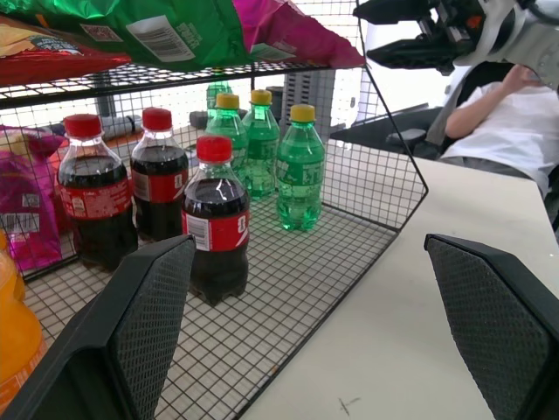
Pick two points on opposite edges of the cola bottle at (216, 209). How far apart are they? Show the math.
Physical size ≈ 15.1 cm
Edges: (216, 136), (216, 304)
Size in the image = 304 − 136 = 168 px
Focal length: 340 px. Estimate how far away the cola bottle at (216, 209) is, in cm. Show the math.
Distance from the camera = focal length × physical size ÷ size in the image = 340 × 15.1 ÷ 168 = 30.6 cm
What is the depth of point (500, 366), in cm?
7.0
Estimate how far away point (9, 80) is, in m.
0.13
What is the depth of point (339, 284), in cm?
35.6
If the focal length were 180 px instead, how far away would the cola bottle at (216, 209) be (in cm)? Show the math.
Distance from the camera = focal length × physical size ÷ size in the image = 180 × 15.1 ÷ 168 = 16.2 cm
